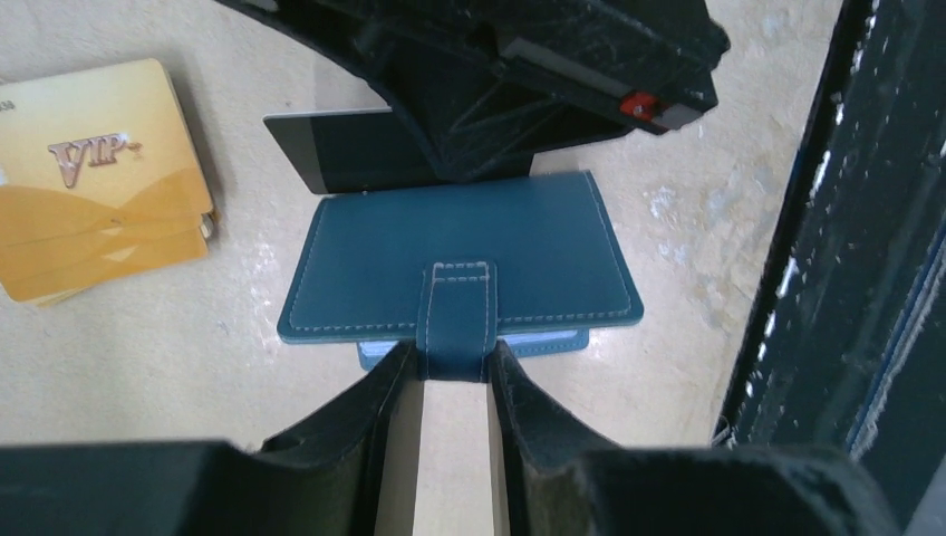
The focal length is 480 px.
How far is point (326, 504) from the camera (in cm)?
5.2
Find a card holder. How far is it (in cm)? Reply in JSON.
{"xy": [451, 267], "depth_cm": 14.5}
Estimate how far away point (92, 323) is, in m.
0.208
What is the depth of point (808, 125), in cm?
19.2
